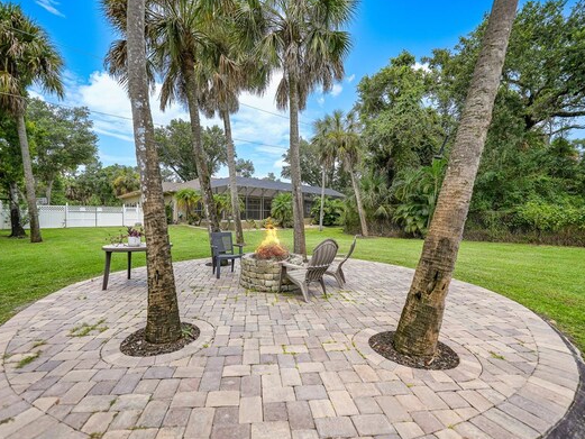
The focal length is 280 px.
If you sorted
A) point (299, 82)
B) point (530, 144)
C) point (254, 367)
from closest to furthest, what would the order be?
point (254, 367)
point (299, 82)
point (530, 144)

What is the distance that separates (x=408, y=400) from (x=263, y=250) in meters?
3.56

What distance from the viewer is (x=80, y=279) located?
5.43 meters

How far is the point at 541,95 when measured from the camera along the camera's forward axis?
46.9ft

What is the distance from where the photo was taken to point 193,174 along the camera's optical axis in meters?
33.6

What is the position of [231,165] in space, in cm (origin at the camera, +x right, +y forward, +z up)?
(-216, 950, 187)

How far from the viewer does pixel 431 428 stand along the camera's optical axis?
6.20 feet

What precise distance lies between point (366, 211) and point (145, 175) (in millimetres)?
16131

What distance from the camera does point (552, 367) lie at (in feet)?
9.13

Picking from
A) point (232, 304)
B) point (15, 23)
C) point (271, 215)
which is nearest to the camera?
point (232, 304)

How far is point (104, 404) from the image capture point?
6.28 feet

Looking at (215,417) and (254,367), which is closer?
(215,417)

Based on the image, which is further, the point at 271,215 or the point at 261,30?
the point at 271,215

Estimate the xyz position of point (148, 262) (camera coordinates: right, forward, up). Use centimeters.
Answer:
(-146, 267, -43)

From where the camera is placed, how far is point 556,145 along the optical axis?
15.0 meters

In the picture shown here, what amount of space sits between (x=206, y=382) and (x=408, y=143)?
1739 cm

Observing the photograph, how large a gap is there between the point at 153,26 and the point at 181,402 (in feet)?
24.7

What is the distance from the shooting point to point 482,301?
477 cm

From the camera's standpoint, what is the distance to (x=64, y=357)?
252 cm

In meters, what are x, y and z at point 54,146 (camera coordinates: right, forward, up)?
(-19.43, 21.05, 5.94)

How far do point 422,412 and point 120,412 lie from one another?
7.04 ft

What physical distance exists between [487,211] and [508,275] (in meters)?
8.58
